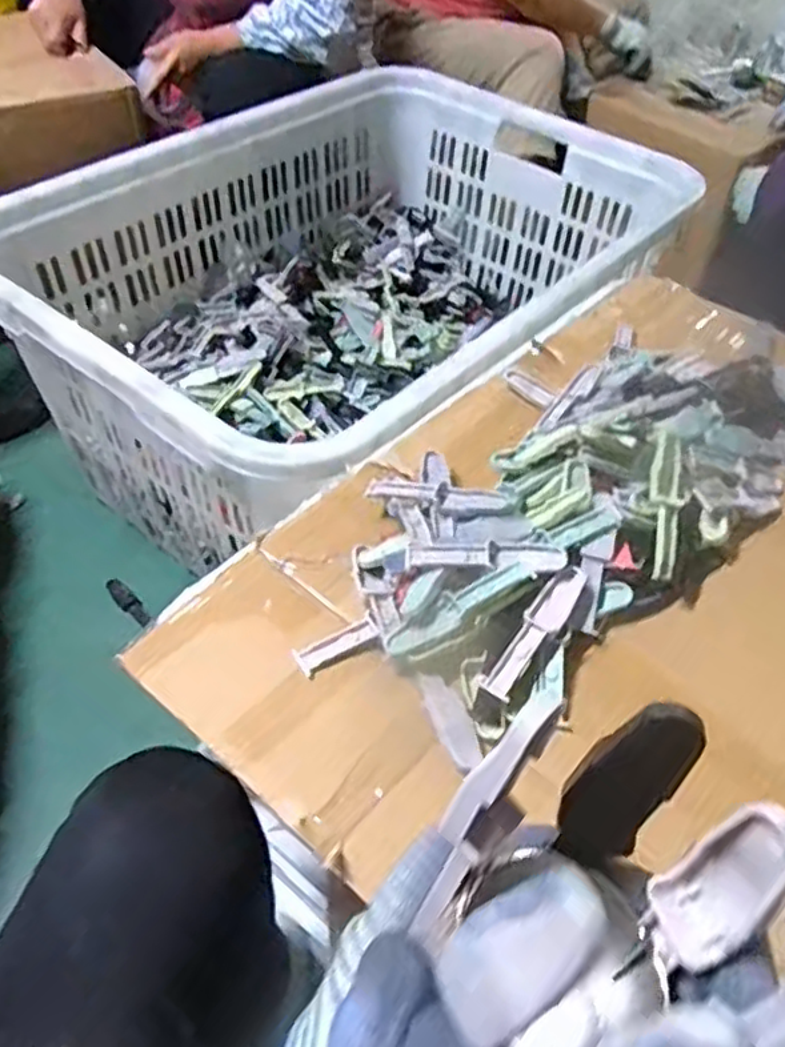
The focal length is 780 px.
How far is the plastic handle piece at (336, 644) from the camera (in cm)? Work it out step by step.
Endpoints: (297, 668), (378, 627)
Actual size ~ 5.7 cm
Size in the image = sqrt((378 - 297)**2 + (668 - 627)**2) = 91 px
Distance = focal length * actual size / size in the image = 780 * 5.7 / 91 = 48.9 cm
